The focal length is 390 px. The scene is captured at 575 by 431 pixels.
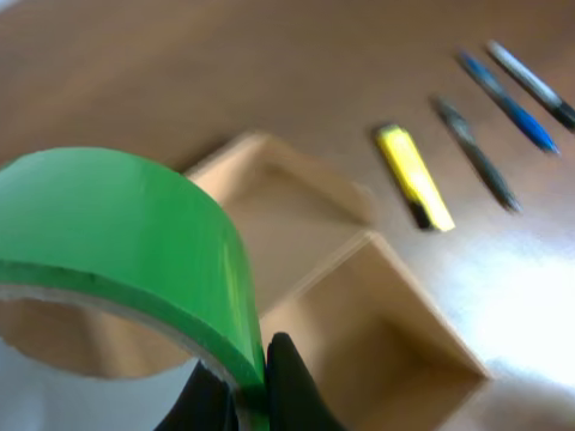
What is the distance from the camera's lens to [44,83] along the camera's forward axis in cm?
38.0

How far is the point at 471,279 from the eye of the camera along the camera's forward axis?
0.403 metres

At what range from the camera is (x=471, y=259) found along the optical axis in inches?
16.03

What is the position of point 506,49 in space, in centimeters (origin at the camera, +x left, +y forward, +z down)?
(-25.1, 46.7, -19.2)

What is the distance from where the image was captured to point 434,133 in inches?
16.95

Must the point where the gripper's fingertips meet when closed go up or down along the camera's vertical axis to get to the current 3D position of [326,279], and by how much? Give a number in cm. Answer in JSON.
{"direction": "down", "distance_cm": 2.8}

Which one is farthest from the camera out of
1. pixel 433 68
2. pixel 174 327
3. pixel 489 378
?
pixel 433 68

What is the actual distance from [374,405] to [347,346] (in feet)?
0.184

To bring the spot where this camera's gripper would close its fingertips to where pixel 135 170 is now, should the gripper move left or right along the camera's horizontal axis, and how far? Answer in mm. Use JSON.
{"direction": "left", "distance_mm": 27}

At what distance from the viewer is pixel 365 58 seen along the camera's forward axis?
17.29 inches

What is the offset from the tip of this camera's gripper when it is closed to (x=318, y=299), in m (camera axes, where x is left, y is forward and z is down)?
(-0.037, 0.282, 0.047)

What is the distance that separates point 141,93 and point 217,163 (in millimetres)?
125

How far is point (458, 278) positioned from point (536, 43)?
29.9cm

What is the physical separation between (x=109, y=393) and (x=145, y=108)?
13.00 inches

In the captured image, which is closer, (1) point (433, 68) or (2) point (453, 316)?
(2) point (453, 316)

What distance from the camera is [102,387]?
12.2 cm

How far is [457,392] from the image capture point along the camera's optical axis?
11.49 inches

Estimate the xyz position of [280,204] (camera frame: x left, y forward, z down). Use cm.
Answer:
(0.7, 35.4, -1.0)

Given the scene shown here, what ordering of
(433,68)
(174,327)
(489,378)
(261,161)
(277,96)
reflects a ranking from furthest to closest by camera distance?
(433,68)
(277,96)
(261,161)
(489,378)
(174,327)

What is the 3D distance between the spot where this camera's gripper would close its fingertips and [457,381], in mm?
267

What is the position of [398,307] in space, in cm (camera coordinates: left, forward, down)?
(-9.3, 33.7, 7.8)

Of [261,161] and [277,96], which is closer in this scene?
[261,161]

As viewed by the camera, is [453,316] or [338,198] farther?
[453,316]

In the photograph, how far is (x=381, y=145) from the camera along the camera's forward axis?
16.48 inches

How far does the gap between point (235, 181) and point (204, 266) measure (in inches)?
12.01

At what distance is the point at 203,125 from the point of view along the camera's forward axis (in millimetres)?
396

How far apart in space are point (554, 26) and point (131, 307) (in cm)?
59.4
